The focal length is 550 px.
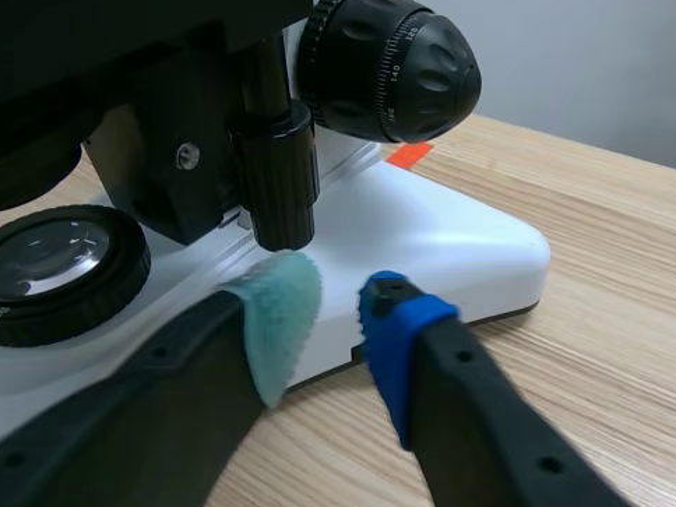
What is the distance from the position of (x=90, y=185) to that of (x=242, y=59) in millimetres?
282

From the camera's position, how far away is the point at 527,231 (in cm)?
26.8

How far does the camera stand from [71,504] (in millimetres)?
63

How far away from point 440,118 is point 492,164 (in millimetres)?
204

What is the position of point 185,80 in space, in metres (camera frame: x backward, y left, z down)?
(-0.169, 0.045, -0.052)

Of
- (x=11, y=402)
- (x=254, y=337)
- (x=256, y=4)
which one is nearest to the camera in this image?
(x=254, y=337)

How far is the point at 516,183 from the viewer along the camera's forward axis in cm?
37.2

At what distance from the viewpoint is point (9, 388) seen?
18.2 centimetres

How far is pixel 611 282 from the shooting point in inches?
11.52

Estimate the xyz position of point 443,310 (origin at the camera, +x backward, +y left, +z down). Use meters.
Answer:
(-0.098, -0.019, 0.010)

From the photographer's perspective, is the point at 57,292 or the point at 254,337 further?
the point at 57,292

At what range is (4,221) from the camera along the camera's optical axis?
367 millimetres

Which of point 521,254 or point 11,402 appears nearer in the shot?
point 11,402

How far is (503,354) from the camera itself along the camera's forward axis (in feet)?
0.85

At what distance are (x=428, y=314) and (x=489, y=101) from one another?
1.25 metres

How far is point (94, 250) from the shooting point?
20.2cm

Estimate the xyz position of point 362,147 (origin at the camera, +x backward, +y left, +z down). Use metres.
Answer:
(-0.283, -0.013, -0.054)

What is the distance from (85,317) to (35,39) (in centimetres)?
10.4

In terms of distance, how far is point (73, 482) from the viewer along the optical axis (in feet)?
0.21

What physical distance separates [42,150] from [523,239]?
0.681 ft

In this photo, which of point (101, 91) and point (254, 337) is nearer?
point (254, 337)

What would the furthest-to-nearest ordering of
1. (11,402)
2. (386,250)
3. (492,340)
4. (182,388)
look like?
(492,340) → (386,250) → (11,402) → (182,388)

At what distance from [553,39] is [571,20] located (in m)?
0.05
